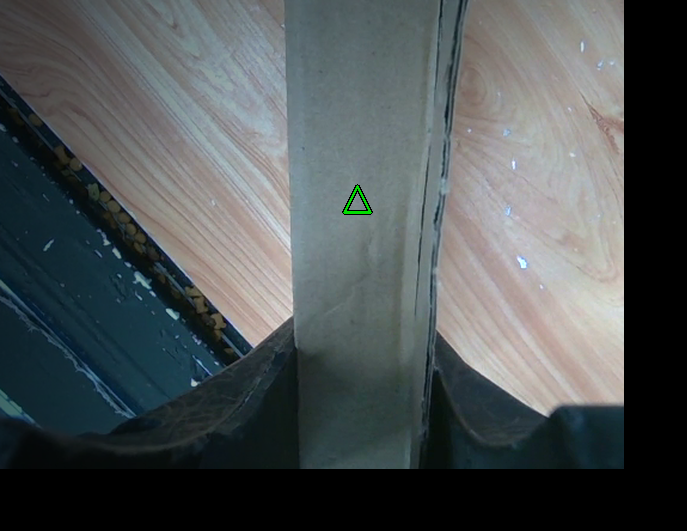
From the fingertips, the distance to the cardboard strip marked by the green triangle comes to 0.05 meters.
